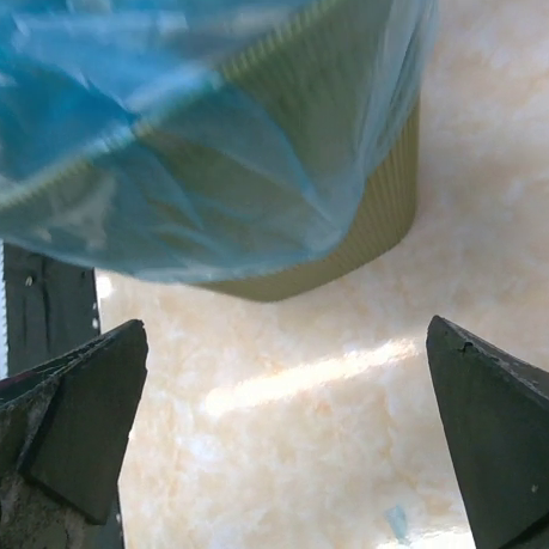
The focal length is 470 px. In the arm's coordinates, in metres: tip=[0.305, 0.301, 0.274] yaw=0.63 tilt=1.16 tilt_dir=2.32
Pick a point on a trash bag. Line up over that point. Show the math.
Trash bag: at (152, 127)
Going straight down, the gripper lands at: (373, 371)
Error right in the picture: about -0.029 m
Error up in the picture: about 0.052 m
Picture right, in the arm's axes = (cos(yaw), sin(yaw)) = (cos(0.63), sin(0.63)) = (0.808, 0.589)
Picture up, in the arm's axes = (-sin(yaw), cos(yaw)) = (-0.589, 0.808)
Move = error right * picture right + error up * picture up = -0.029 * (0.808, 0.589) + 0.052 * (-0.589, 0.808) = (-0.054, 0.025) m
Target = tip + move = (0.305, 0.301) + (-0.054, 0.025) = (0.251, 0.326) m
Distance to move = sqrt((-0.054)^2 + 0.025^2) = 0.060 m
Lined up to begin with (within 0.02 m)? 0.060 >= 0.02, so no
